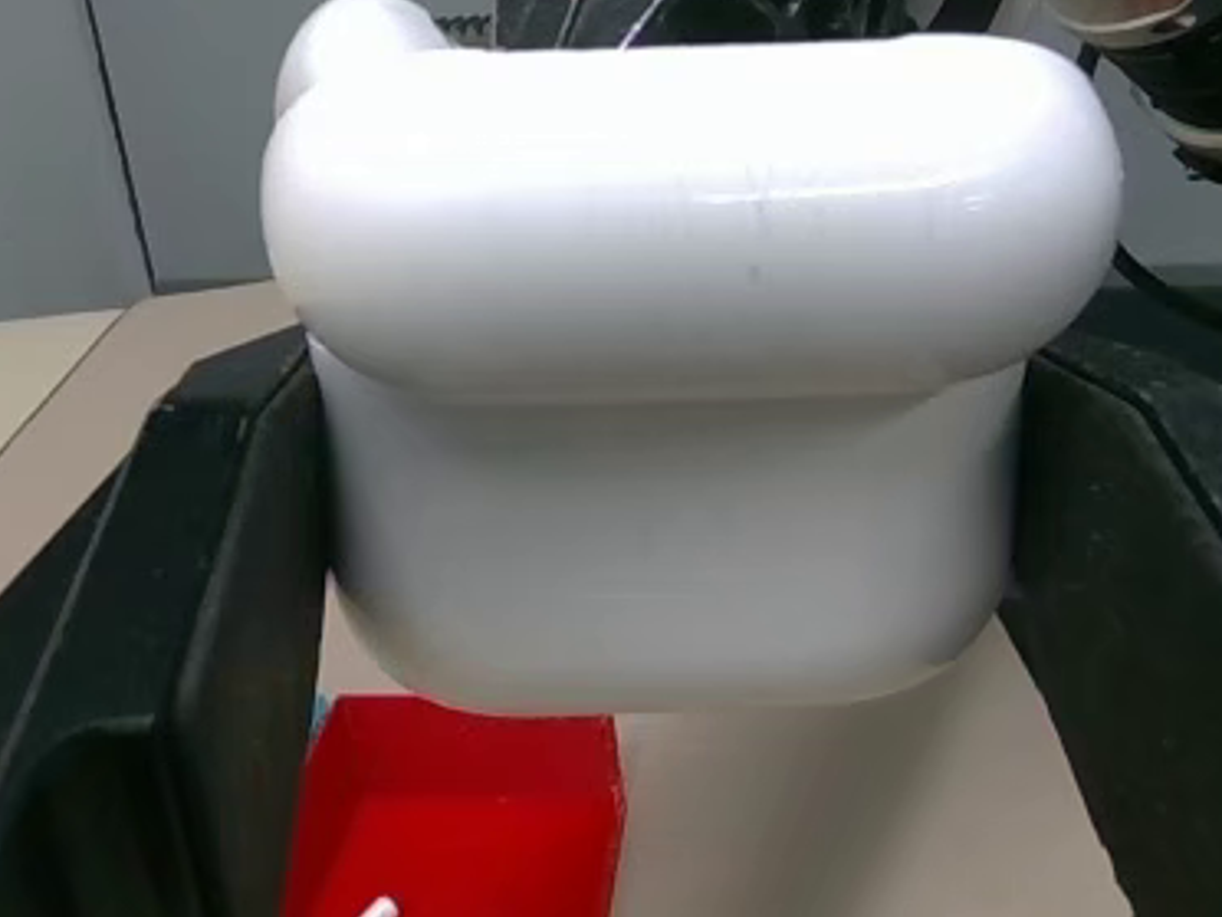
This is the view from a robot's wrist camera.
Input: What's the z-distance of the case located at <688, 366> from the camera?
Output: The depth is 7.5 centimetres.
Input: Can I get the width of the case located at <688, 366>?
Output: Best guess: 4.6 centimetres.
